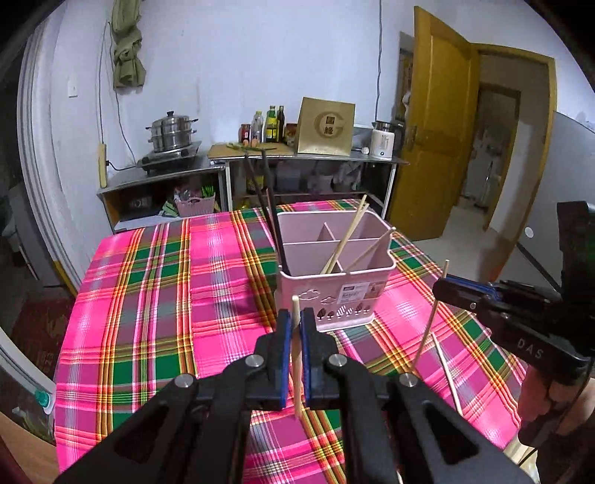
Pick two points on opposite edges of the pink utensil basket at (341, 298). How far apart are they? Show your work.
Actual size ~ 16.9 cm
Edge pixels: (332, 329), (338, 210)
Size in the image = sqrt((338 - 332)**2 + (329 - 210)**2) = 119 px
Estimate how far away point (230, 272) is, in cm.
40.1
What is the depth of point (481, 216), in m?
2.688
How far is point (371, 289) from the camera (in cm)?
28.1
